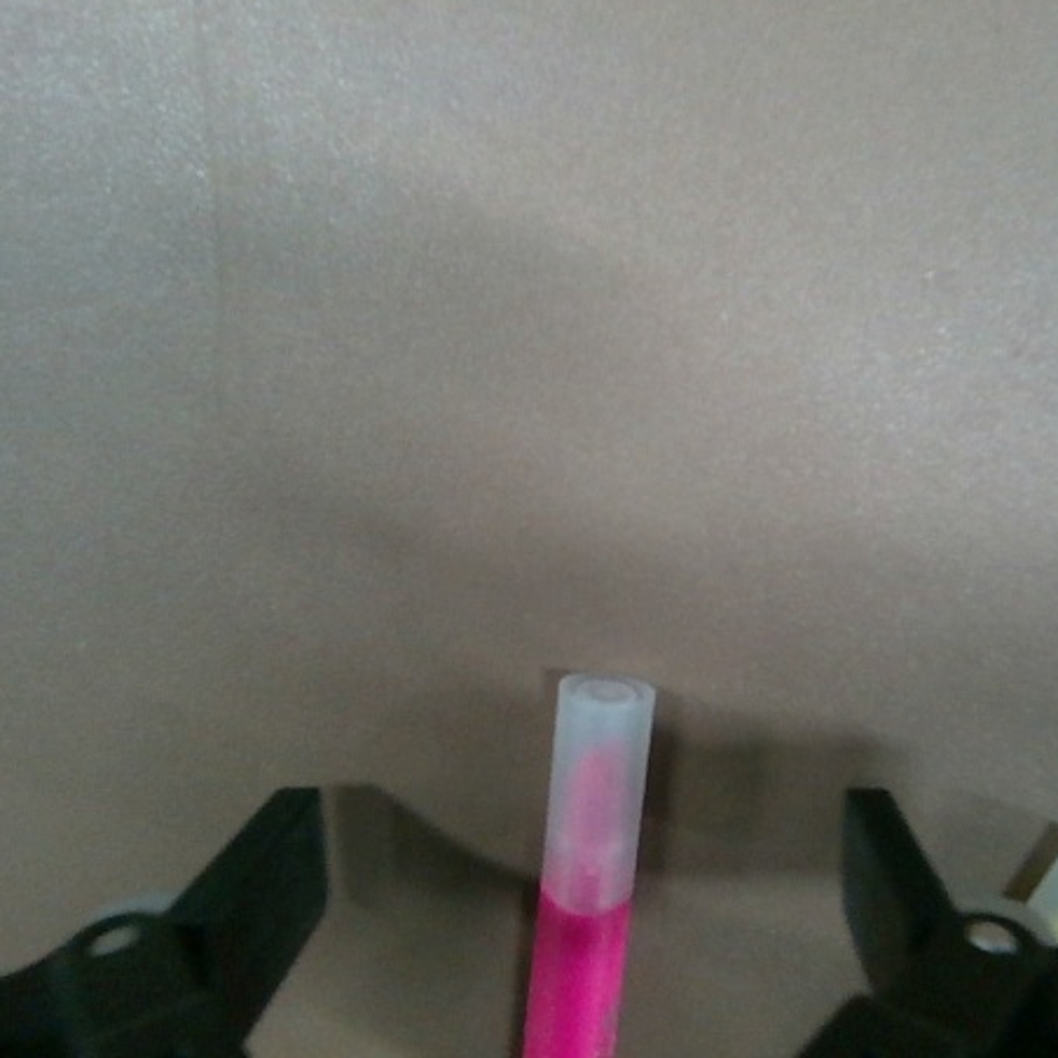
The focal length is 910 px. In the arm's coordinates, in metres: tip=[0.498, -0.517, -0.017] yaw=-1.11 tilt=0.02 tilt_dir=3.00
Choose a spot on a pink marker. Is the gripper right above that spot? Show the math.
Pink marker: pixel (602, 731)
Spot straight below the gripper: (586, 849)
Error right in the image ≈ 0.005 m
Error up in the image ≈ 0.028 m
Image right, in the arm's axes = (cos(yaw), sin(yaw)) = (cos(-1.11), sin(-1.11)) = (0.445, -0.896)
Image up, in the arm's axes = (-sin(yaw), cos(yaw)) = (0.896, 0.445)
Move = error right × image right + error up × image up = 0.005 × (0.445, -0.896) + 0.028 × (0.896, 0.445) = (0.027, 0.008) m
Target = tip + move = (0.498, -0.517) + (0.027, 0.008) = (0.525, -0.509) m
Distance to move = √(0.027² + 0.008²) = 0.028 m
Lined up (within 0.02 m)? 0.028 ≥ 0.02, so no
